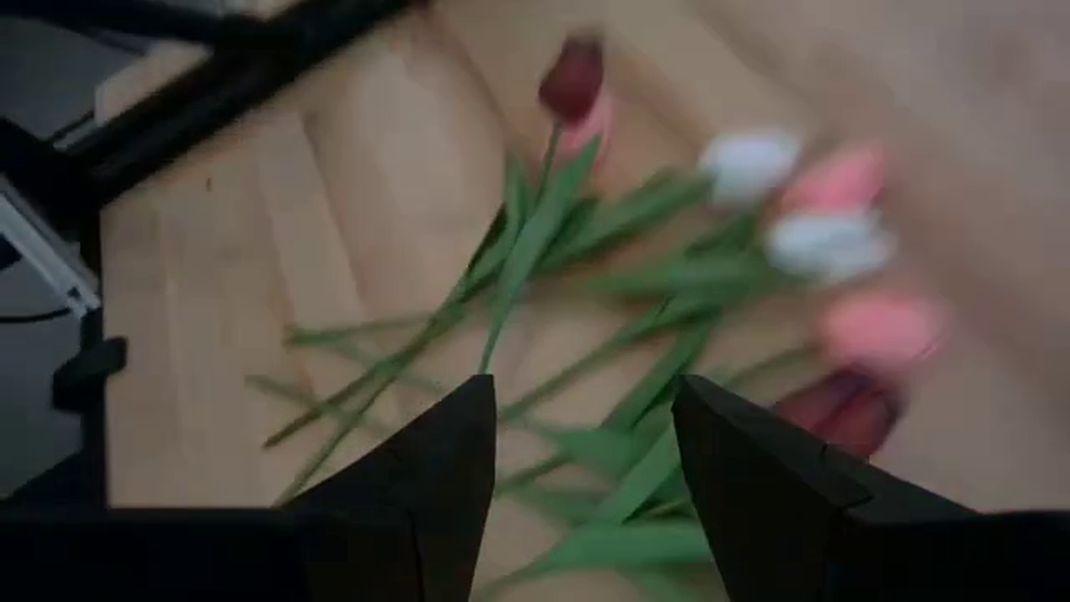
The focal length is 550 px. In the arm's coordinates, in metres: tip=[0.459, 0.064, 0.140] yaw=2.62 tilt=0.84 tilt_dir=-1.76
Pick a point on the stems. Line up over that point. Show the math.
Stems: pixel (532, 241)
Going straight down, the gripper lands at: (680, 475)
Offset right in the image ≈ -0.060 m
Offset up in the image ≈ 0.115 m
Image right, in the arm's axes = (cos(yaw), sin(yaw)) = (cos(2.62), sin(2.62)) = (-0.867, 0.498)
Image up, in the arm's axes = (-sin(yaw), cos(yaw)) = (-0.498, -0.867)
Move = offset right · image right + offset up · image up = -0.060 · (-0.867, 0.498) + 0.115 · (-0.498, -0.867) = (-0.005, -0.130) m
Goal = tip + move = (0.459, 0.064) + (-0.005, -0.130) = (0.454, -0.066) m
Length of the move = √((-0.005)² + (-0.130)²) = 0.130 m
Already lined up (within 0.02 m)? 0.130 ≥ 0.02, so no
